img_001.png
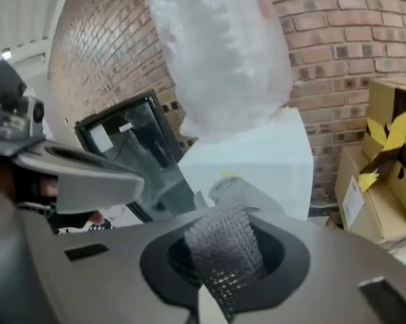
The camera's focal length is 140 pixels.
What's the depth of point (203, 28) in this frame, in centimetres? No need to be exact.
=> 16
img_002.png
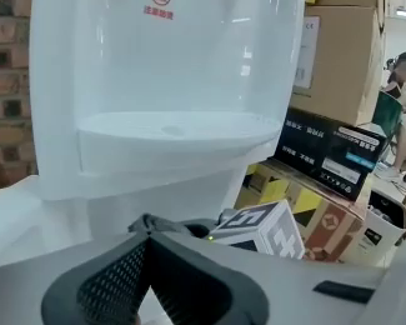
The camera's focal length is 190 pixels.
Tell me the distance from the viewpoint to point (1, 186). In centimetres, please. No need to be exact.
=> 33
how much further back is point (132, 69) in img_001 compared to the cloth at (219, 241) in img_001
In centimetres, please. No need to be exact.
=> 56
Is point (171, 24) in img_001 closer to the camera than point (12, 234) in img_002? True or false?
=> False
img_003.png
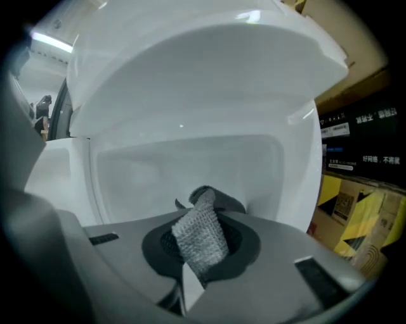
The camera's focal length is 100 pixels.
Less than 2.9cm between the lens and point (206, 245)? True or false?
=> False
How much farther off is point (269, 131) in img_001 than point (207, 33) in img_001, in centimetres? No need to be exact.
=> 10
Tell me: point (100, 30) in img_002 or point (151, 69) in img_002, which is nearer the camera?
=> point (100, 30) in img_002
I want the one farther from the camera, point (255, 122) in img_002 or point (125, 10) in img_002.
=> point (255, 122) in img_002
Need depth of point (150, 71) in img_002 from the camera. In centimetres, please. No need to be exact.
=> 15
